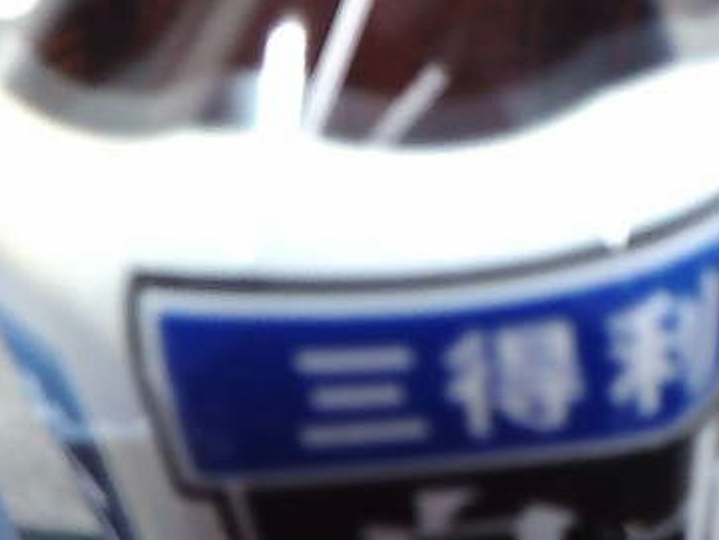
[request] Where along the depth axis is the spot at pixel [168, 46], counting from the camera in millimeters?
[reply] 63
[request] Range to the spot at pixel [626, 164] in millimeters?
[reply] 161
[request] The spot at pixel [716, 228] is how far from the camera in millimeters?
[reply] 175
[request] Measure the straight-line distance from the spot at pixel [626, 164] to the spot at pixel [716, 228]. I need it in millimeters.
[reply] 29
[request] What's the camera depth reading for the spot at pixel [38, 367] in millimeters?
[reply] 52
